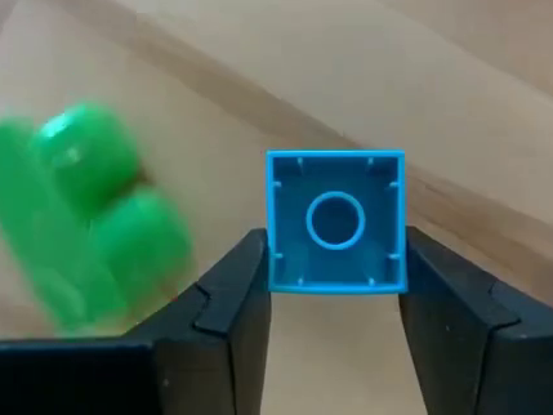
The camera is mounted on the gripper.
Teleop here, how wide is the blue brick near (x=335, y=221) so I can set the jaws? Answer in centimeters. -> It measures about 3 cm.
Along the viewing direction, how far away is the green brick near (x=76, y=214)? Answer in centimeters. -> Around 12 cm.
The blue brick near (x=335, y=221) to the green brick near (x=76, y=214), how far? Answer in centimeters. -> About 7 cm apart.
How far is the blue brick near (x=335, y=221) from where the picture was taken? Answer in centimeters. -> I'd say 10 cm.
